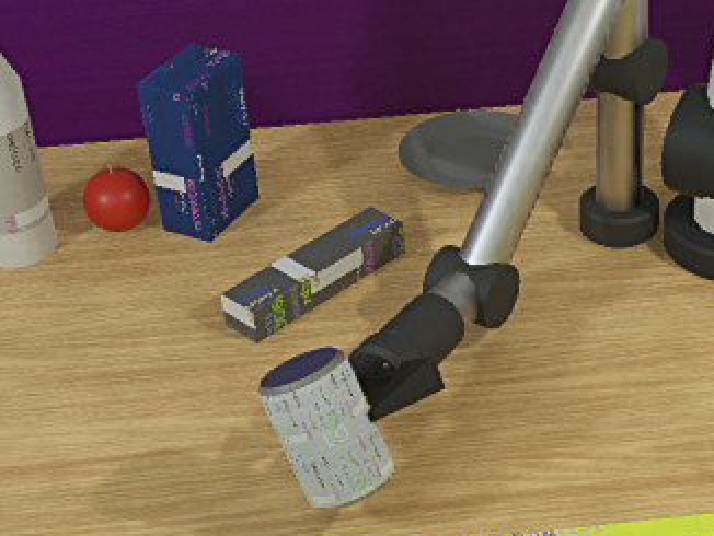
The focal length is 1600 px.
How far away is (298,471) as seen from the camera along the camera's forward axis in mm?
1248

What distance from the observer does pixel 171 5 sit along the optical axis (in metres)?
2.115

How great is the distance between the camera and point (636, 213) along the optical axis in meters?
1.577

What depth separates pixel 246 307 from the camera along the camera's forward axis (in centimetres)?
149.6

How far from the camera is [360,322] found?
1524mm

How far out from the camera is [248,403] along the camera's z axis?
1438 mm

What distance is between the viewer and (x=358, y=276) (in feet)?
5.171

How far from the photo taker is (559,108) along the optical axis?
1.429m

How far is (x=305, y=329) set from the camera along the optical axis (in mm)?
1522
